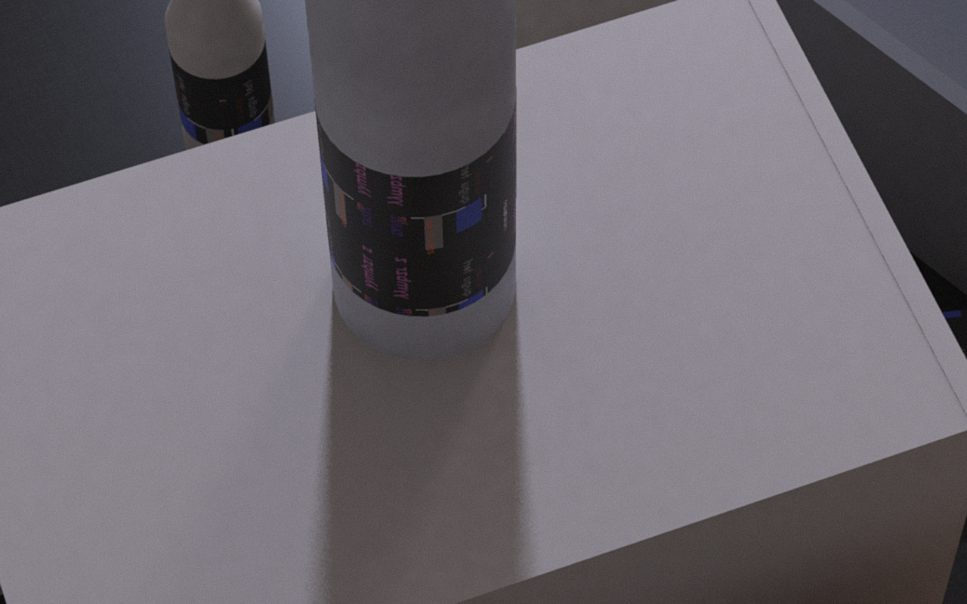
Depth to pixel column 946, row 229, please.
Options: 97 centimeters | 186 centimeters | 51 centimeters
186 centimeters
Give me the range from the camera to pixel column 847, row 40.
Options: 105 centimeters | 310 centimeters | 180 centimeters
180 centimeters
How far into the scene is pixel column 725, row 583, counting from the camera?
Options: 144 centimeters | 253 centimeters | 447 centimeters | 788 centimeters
144 centimeters
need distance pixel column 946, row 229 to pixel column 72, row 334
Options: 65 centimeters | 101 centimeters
65 centimeters
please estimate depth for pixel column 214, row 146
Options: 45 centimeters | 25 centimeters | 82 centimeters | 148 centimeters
148 centimeters
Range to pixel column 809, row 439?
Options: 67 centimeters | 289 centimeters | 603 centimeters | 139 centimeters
139 centimeters
